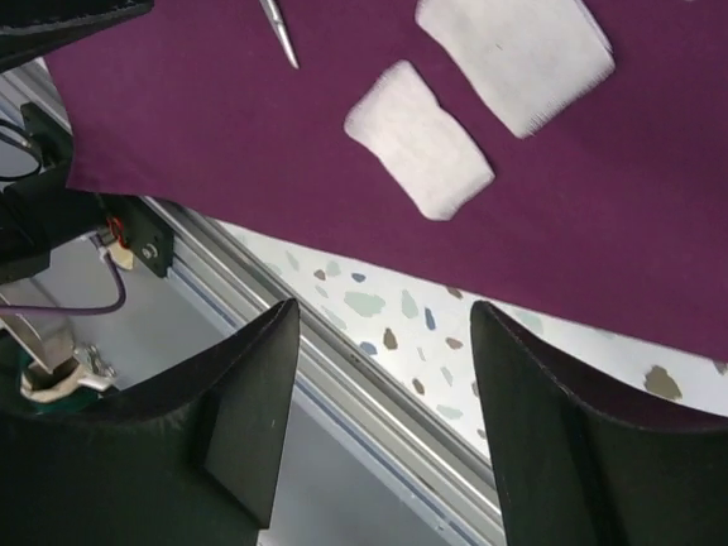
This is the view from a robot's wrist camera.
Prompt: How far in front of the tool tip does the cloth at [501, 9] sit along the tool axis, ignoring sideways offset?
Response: about 10.0cm

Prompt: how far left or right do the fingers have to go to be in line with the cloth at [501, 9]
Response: right 4.2cm

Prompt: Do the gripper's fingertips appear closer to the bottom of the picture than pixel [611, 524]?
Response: no

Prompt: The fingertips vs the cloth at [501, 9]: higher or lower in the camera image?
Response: lower

